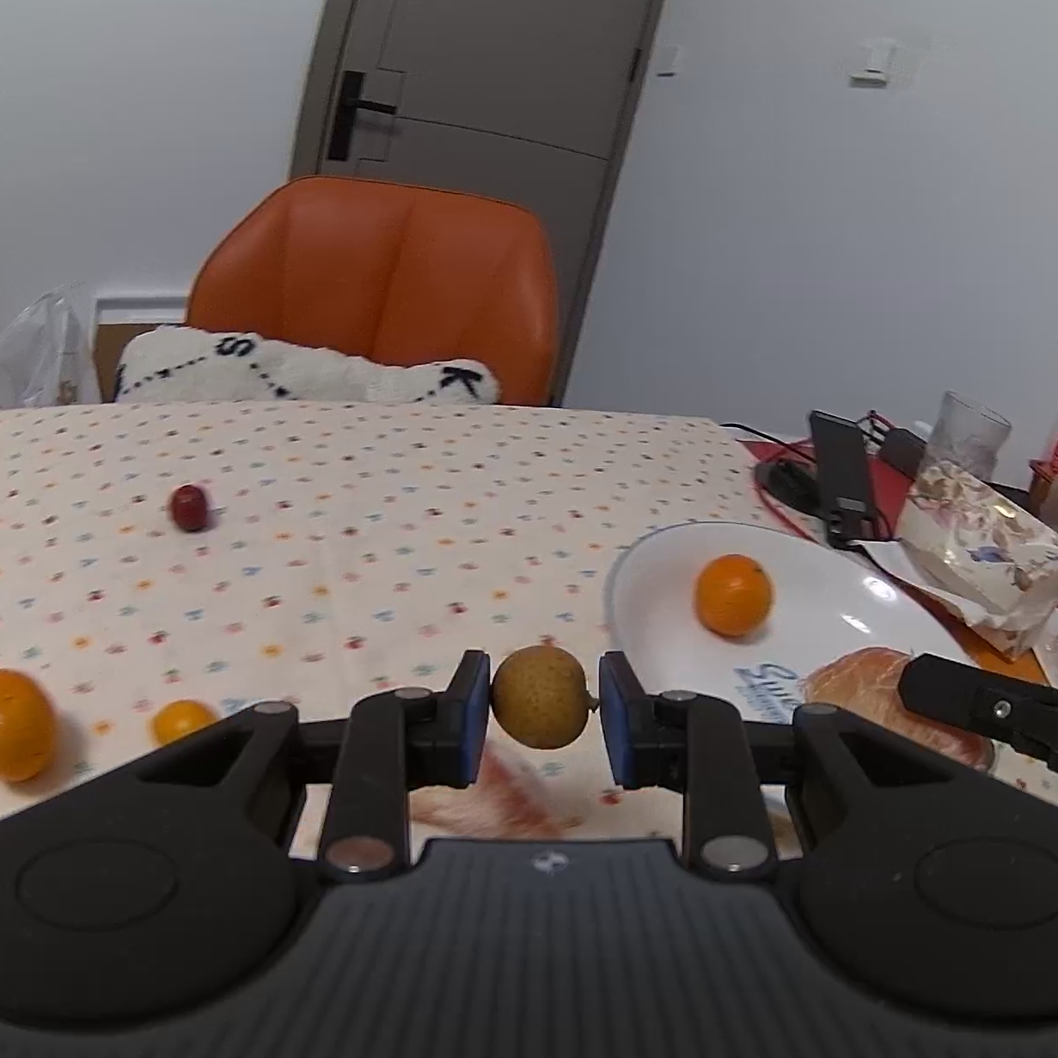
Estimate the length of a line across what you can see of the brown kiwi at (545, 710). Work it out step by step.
Physical size ≈ 2.5 cm
Edges: (522, 649), (559, 747)
Apparent size = √((559 - 522)² + (747 - 649)²) = 105 px
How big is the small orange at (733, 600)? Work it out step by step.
Physical size ≈ 4.1 cm
Edges: (733, 554), (733, 638)
Apparent size = 638 - 554 = 84 px
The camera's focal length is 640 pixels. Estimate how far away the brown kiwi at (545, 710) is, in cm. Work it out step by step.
Depth = focal length × physical size / apparent size = 640 × 2.5 / 105 = 15.2 cm
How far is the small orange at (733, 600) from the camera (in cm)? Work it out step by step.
Depth = focal length × physical size / apparent size = 640 × 4.1 / 84 = 31.2 cm
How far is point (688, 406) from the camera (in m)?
1.401
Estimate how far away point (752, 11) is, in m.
1.070
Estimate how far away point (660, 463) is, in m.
0.498
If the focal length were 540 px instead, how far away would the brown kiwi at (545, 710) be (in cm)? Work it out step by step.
Depth = focal length × physical size / apparent size = 540 × 2.5 / 105 = 12.9 cm
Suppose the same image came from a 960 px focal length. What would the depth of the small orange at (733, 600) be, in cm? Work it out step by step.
Depth = focal length × physical size / apparent size = 960 × 4.1 / 84 = 46.9 cm
